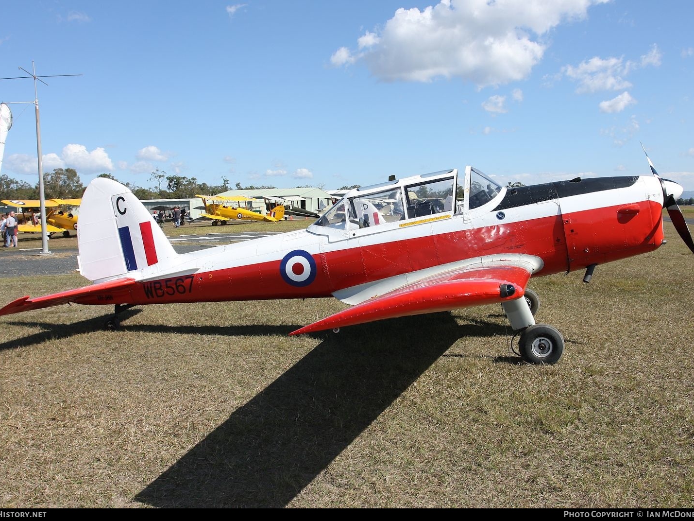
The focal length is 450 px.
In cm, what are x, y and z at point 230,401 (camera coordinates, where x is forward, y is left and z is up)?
(443, 114, -139)

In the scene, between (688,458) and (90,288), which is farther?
(90,288)

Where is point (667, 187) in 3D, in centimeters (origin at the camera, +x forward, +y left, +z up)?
(590, -415, 95)

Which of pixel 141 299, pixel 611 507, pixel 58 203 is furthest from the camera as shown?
pixel 58 203

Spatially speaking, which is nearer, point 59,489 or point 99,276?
point 59,489

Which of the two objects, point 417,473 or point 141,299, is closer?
point 417,473

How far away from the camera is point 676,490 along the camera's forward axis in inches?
115

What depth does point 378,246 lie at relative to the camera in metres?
5.89

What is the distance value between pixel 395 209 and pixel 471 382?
2387mm

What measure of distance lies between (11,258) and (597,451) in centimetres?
1946

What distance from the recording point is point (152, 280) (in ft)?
21.8

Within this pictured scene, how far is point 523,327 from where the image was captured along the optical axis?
5213mm

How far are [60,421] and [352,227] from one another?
381 centimetres

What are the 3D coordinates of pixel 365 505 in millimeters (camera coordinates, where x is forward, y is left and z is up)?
(2917, -119, -1577)

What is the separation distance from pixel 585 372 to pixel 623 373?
14.5 inches

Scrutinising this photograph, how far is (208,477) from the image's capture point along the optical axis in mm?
3235

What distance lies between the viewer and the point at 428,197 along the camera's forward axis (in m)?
5.83

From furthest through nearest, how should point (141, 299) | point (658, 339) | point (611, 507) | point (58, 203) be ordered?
1. point (58, 203)
2. point (141, 299)
3. point (658, 339)
4. point (611, 507)

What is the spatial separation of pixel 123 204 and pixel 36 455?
4.19 metres

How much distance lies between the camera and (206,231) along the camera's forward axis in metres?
31.8

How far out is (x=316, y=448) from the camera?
359 cm

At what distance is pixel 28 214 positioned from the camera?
1204 inches

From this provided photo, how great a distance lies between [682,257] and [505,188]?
378 inches
